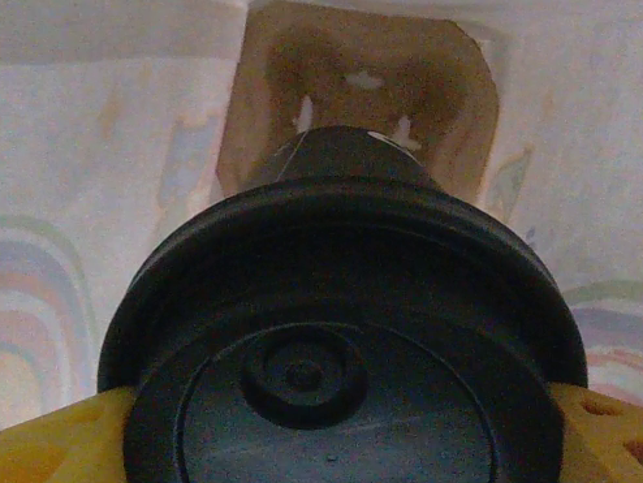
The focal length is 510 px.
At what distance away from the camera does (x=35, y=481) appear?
7.3 cm

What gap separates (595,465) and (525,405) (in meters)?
0.011

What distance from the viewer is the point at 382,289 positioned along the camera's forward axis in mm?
69

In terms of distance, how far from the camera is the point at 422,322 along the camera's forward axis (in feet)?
0.222

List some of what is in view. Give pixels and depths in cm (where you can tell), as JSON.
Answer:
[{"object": "takeout coffee", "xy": [340, 343], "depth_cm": 7.3}, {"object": "brown cardboard insert", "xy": [359, 82]}]

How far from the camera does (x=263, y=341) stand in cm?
7.3

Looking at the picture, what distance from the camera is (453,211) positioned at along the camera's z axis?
76 millimetres

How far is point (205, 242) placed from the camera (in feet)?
0.251

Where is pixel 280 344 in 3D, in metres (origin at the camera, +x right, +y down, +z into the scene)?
(-0.006, 0.014, 0.073)

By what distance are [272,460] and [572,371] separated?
5.2 cm

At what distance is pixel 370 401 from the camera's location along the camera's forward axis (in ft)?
0.246

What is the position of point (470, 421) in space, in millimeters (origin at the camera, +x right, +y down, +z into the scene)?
(22, 26, 76)

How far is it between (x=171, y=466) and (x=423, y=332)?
0.044m

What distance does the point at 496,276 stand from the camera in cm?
8.0

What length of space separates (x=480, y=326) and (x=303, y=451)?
33 mm
